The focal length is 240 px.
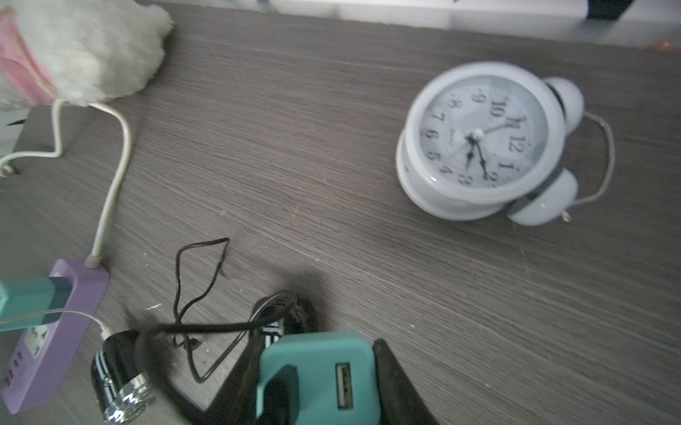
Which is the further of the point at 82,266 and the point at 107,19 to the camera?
the point at 82,266

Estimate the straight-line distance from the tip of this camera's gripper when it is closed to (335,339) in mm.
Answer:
18

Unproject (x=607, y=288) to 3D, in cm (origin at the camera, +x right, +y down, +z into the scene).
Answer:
(17.0, 4.2, 14.6)

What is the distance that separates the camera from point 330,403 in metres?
0.074

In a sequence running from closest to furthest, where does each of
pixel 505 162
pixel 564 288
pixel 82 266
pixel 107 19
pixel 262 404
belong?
pixel 262 404
pixel 505 162
pixel 564 288
pixel 107 19
pixel 82 266

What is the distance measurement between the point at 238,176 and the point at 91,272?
0.672 feet

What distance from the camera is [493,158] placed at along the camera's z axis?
13.4 cm

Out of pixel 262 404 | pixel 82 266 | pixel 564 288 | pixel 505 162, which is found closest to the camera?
pixel 262 404

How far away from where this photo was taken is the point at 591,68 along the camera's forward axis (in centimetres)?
16.8

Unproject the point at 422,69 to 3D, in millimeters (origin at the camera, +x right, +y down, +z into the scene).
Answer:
(81, -117, 207)

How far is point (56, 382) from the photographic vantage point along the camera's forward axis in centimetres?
27.5

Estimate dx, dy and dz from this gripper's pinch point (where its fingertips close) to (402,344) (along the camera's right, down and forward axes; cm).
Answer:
(5.3, 3.9, 8.0)

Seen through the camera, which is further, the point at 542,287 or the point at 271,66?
the point at 271,66

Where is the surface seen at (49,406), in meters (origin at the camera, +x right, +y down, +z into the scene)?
(-0.339, 0.218, 0.287)

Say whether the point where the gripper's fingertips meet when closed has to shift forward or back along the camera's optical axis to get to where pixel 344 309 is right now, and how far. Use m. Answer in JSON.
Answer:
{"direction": "forward", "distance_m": 0.098}

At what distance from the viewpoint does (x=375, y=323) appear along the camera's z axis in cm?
18.4

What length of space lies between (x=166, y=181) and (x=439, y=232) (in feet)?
0.981

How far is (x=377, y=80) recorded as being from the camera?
0.219 metres

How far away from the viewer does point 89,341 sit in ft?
0.921

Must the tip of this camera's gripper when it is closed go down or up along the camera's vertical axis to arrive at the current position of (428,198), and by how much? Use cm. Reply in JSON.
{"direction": "up", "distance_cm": 6.0}

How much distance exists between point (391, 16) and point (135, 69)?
0.286 metres

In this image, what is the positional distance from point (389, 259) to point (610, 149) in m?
0.158

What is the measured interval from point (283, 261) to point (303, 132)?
117 mm

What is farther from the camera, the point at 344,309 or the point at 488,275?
the point at 344,309

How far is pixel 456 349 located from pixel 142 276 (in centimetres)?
31.9

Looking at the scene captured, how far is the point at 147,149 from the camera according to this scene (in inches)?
11.91

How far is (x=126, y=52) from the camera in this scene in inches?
10.18
